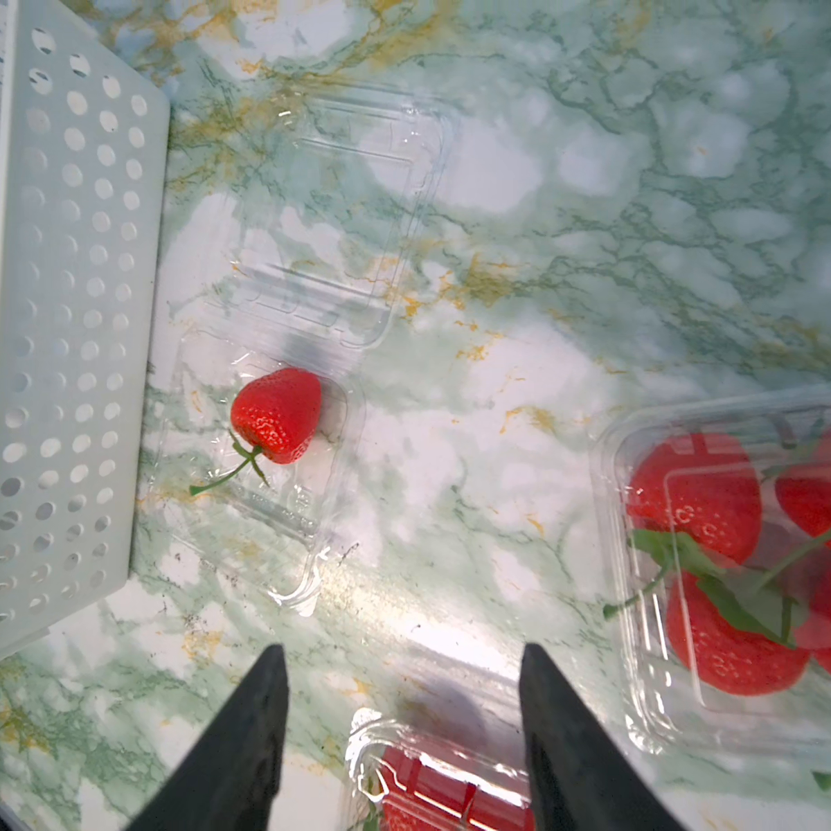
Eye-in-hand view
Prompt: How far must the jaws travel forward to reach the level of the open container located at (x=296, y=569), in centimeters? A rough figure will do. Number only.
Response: 12

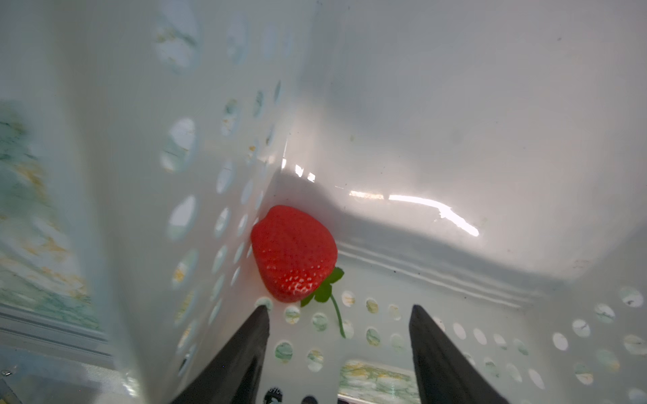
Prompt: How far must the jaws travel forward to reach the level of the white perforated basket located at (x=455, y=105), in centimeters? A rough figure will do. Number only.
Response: 4

